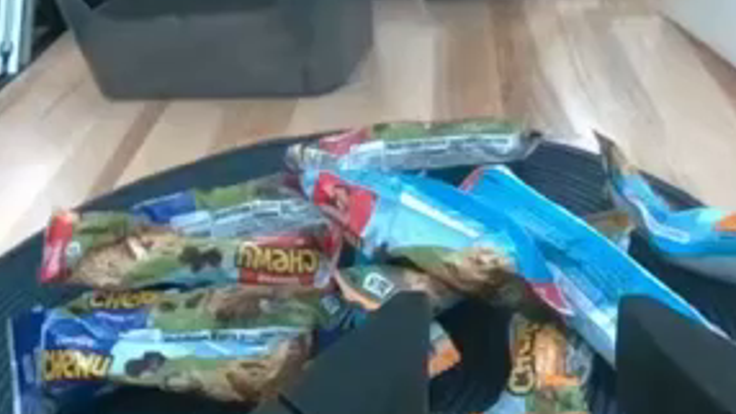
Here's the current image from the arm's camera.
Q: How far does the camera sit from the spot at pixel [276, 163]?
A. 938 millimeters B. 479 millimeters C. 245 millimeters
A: B
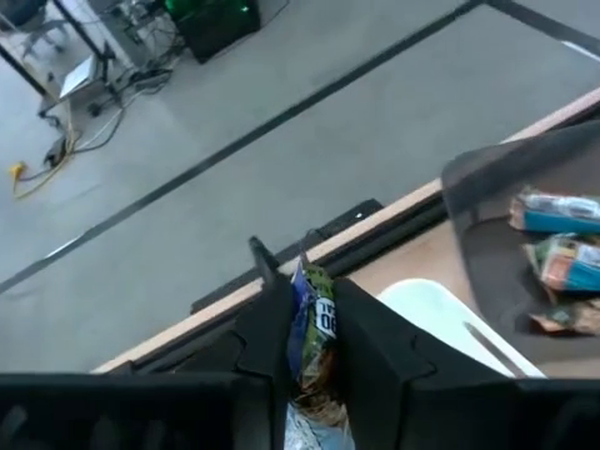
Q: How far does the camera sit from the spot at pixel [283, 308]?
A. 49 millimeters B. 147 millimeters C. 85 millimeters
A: C
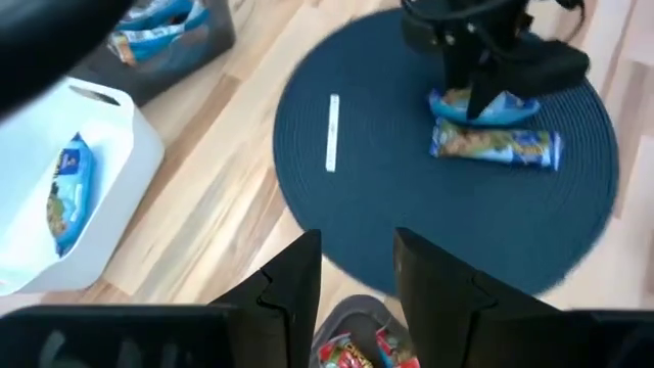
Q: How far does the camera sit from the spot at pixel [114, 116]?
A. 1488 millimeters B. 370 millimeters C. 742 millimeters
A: B
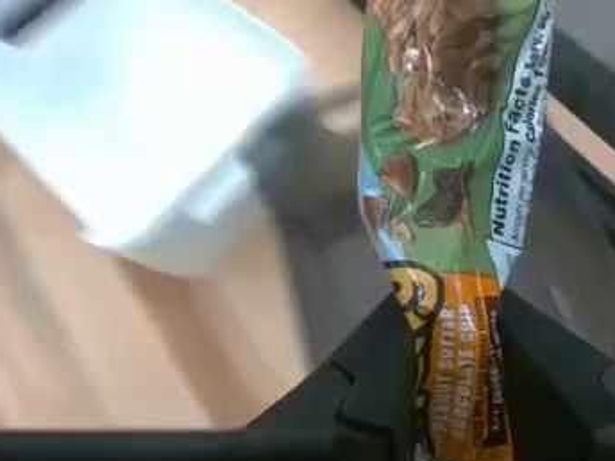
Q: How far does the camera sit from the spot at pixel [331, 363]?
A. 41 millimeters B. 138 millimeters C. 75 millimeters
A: C
